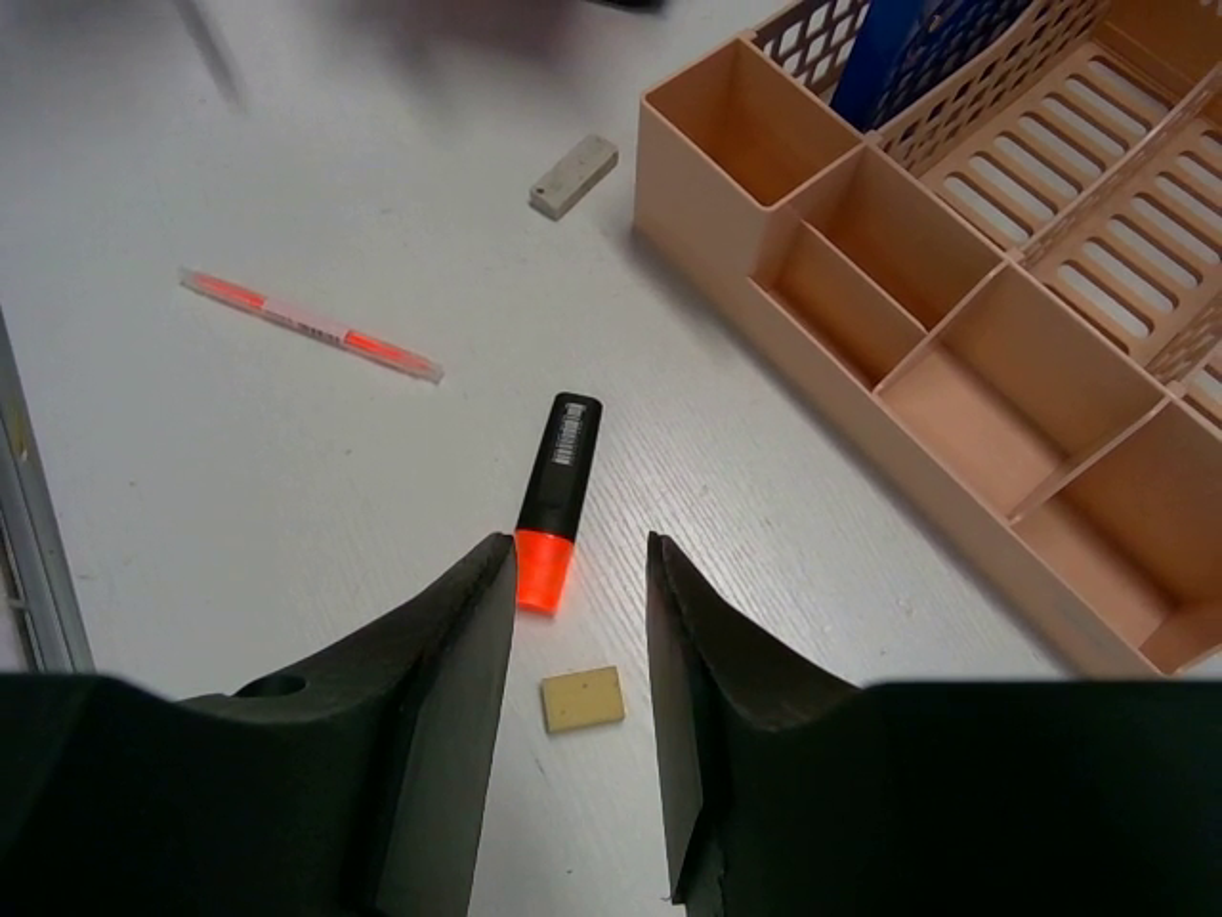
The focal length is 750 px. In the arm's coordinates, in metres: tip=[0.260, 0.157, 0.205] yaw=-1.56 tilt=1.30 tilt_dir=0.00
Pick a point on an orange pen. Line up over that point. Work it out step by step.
Orange pen: at (205, 285)
Where the gripper would land: (580, 678)
Error right in the picture ≈ -0.201 m
Error up in the picture ≈ 0.197 m
Picture right, in the arm's axes = (cos(yaw), sin(yaw)) = (cos(-1.56), sin(-1.56)) = (0.011, -1.000)
Picture up, in the arm's axes = (-sin(yaw), cos(yaw)) = (1.000, 0.011)
Move = error right × picture right + error up × picture up = -0.201 × (0.011, -1.000) + 0.197 × (1.000, 0.011) = (0.195, 0.203) m
Goal = tip + move = (0.260, 0.157) + (0.195, 0.203) = (0.455, 0.360) m
Distance to move = √(0.195² + 0.203²) = 0.281 m
Lined up already (within 0.02 m)? 0.281 ≥ 0.02, so no
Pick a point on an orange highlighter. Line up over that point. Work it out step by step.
Orange highlighter: at (548, 516)
Where the gripper would land: (580, 678)
Error right in the picture ≈ -0.015 m
Error up in the picture ≈ 0.069 m
Picture right, in the arm's axes = (cos(yaw), sin(yaw)) = (cos(-1.56), sin(-1.56)) = (0.011, -1.000)
Picture up, in the arm's axes = (-sin(yaw), cos(yaw)) = (1.000, 0.011)
Move = error right × picture right + error up × picture up = -0.015 × (0.011, -1.000) + 0.069 × (1.000, 0.011) = (0.069, 0.016) m
Goal = tip + move = (0.260, 0.157) + (0.069, 0.016) = (0.329, 0.173) m
Distance to move = √(0.069² + 0.016²) = 0.071 m
Lined up already (within 0.02 m)? 0.071 ≥ 0.02, so no
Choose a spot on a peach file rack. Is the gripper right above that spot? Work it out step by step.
Peach file rack: at (982, 277)
Where the gripper would land: (580, 678)
Error right in the picture ≈ 0.169 m
Error up in the picture ≈ 0.158 m
Picture right, in the arm's axes = (cos(yaw), sin(yaw)) = (cos(-1.56), sin(-1.56)) = (0.011, -1.000)
Picture up, in the arm's axes = (-sin(yaw), cos(yaw)) = (1.000, 0.011)
Move = error right × picture right + error up × picture up = 0.169 × (0.011, -1.000) + 0.158 × (1.000, 0.011) = (0.160, -0.167) m
Goal = tip + move = (0.260, 0.157) + (0.160, -0.167) = (0.420, -0.010) m
Distance to move = √(0.160² + (-0.167)²) = 0.231 m
Lined up (within 0.02 m)? 0.231 ≥ 0.02, so no
